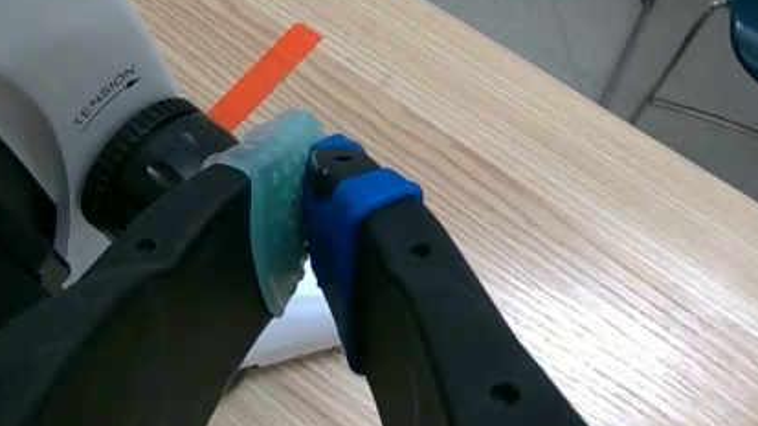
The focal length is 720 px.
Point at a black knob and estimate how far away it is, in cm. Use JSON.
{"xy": [164, 145], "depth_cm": 23.5}
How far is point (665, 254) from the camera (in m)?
0.39
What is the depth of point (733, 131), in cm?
132.4
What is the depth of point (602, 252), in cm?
39.1
